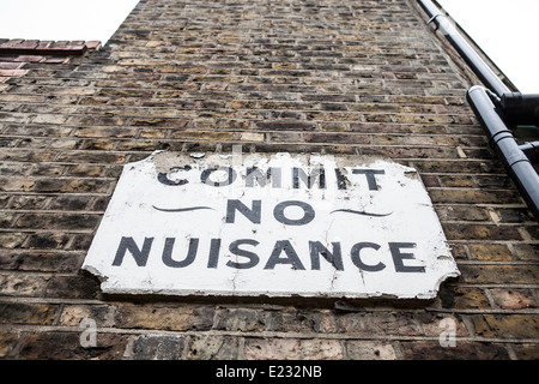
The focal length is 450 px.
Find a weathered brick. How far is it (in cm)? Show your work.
Location: (72, 347)
Endpoints: (20, 347), (125, 347)
Size in the image = 125 - 20 = 105 px
True size ≈ 22.0 cm
Distance = focal length × true size / size in the image = 450 × 22.0 / 105 = 94.3 cm
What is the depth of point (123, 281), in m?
1.013
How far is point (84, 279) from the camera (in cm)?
104.7
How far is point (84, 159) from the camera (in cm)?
130.5
